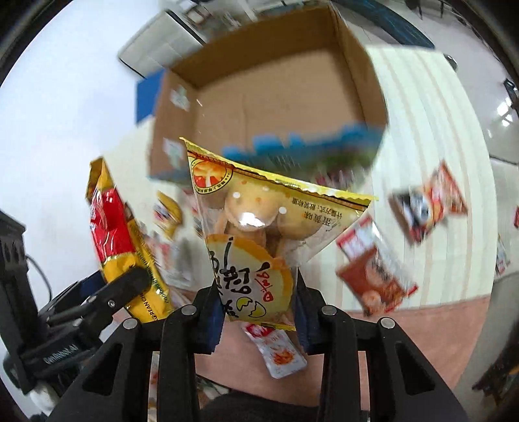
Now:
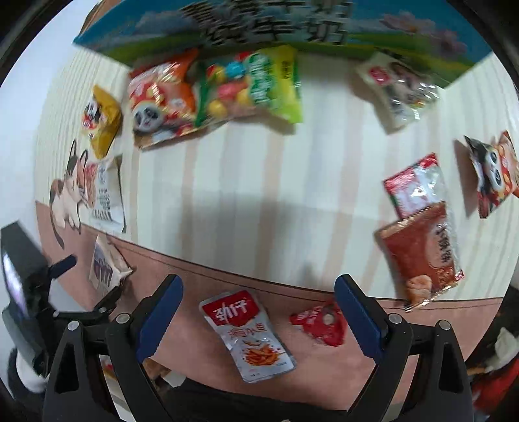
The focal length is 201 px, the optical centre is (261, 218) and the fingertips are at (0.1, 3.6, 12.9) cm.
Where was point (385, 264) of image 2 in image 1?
[348, 289]
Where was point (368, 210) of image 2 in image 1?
[329, 259]
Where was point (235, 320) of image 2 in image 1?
[264, 332]
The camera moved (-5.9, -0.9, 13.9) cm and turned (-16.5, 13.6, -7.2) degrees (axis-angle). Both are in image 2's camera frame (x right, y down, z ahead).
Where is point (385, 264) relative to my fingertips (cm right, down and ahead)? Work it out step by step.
In image 1: (348, 289)
Lens distortion: too large to triangulate
Depth ≈ 14.1 cm
Right of the camera ≈ 10.4 cm
Down from the camera ≈ 3.9 cm
Offset = (right, down, depth) - fingertips = (10.4, 3.9, 14.1) - (0.1, 3.6, 12.9) = (10.3, 0.3, 1.2) cm
Between the fingers? no
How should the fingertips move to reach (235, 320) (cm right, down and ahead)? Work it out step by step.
In image 1: (264, 332)
Lens distortion: too large to triangulate
Depth ≈ 17.8 cm
Right of the camera ≈ -2.6 cm
Down from the camera ≈ 10.0 cm
Offset = (right, down, depth) - fingertips = (-2.6, 10.0, 17.8) - (0.1, 3.6, 12.9) = (-2.7, 6.4, 4.9) cm
Between the fingers? no
